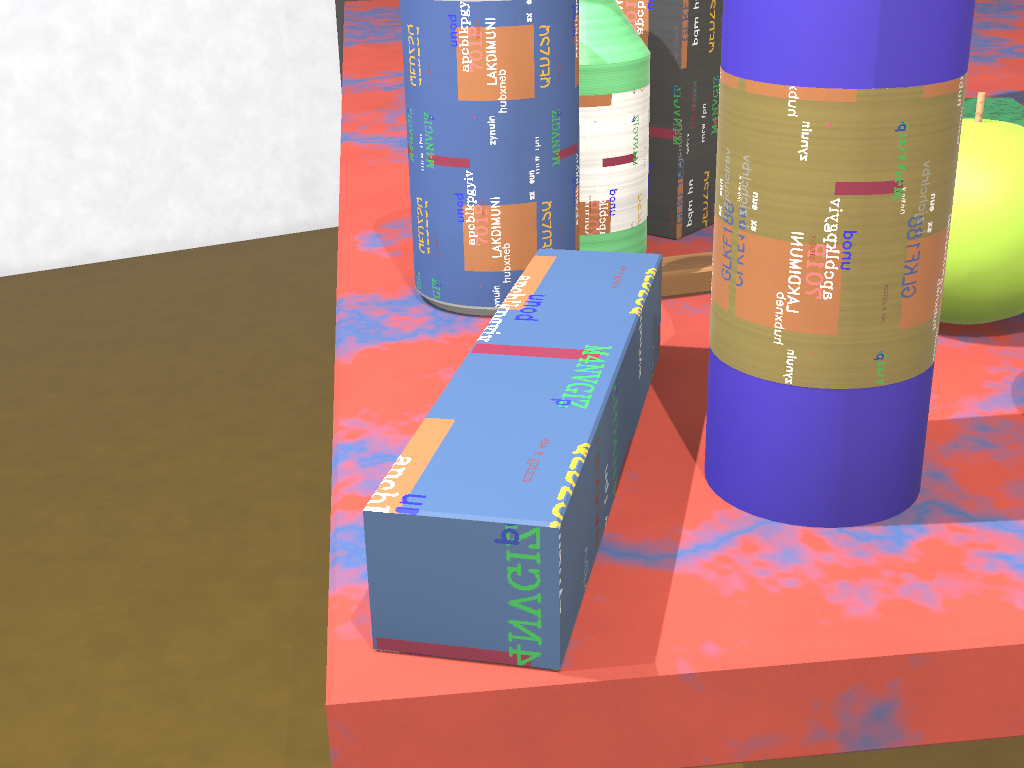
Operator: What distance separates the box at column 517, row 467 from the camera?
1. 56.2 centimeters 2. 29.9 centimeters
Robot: 2
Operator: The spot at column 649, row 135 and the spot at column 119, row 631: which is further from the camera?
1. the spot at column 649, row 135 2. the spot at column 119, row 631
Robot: 2
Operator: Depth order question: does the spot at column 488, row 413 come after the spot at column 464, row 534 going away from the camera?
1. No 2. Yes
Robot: 2
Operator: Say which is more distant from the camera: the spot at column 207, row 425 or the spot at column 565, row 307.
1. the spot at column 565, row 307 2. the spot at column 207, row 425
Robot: 2
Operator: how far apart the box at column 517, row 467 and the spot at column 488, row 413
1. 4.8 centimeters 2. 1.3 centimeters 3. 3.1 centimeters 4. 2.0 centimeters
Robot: 3
